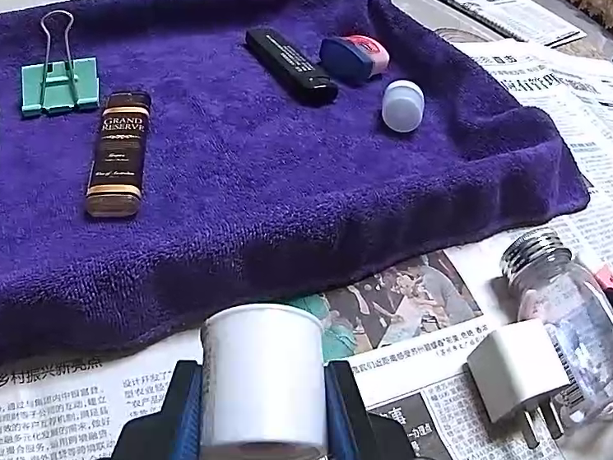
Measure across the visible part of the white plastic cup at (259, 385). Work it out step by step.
Real span ≈ 2.6 cm
Edges: (203, 385), (324, 385)
Apparent span = 324 - 203 = 121 px
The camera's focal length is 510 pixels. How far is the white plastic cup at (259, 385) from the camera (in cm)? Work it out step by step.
Distance from the camera = focal length × real span / apparent span = 510 × 2.6 / 121 = 11.0 cm
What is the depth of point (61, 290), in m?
0.139
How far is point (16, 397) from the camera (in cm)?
14.8
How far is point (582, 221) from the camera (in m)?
0.245
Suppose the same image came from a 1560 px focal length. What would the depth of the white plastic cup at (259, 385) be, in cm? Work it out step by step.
Distance from the camera = focal length × real span / apparent span = 1560 × 2.6 / 121 = 33.5 cm
